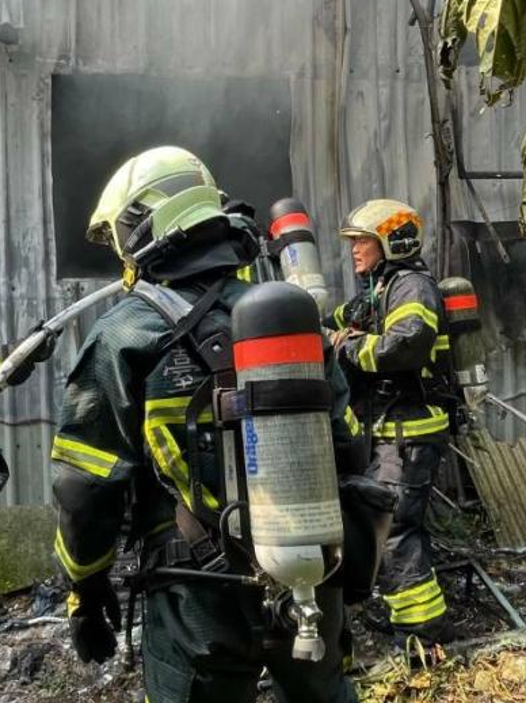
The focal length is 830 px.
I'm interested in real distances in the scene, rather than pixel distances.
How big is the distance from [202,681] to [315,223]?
4.25 metres

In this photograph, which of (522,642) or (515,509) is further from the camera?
(515,509)

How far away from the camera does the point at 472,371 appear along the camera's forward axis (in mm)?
5491

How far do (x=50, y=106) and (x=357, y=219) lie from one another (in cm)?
208

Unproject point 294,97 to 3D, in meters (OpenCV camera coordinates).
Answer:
(0.19, -1.78, 5.87)

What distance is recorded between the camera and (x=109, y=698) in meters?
3.85

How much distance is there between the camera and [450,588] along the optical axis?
5.12 m

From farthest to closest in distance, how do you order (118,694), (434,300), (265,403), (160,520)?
1. (434,300)
2. (118,694)
3. (160,520)
4. (265,403)

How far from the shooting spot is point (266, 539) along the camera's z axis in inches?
77.0

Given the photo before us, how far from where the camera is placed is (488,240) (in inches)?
257

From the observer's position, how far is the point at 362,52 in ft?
20.0

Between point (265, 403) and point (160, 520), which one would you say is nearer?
point (265, 403)

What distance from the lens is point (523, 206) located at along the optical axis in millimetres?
2050

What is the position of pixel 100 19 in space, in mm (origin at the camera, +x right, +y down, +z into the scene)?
(-1068, -2150, 5275)

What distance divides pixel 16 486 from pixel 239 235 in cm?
320

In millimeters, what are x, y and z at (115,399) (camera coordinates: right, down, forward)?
(-416, 133, 2258)

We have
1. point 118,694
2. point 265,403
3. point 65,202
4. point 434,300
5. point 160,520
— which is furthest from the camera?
point 65,202

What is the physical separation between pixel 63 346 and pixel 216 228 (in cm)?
298

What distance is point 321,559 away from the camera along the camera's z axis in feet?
6.51

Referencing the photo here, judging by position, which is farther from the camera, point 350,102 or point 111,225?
point 350,102

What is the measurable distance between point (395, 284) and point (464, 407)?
2.98 ft

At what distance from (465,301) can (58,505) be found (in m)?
3.42

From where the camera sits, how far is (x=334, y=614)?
2.32 meters
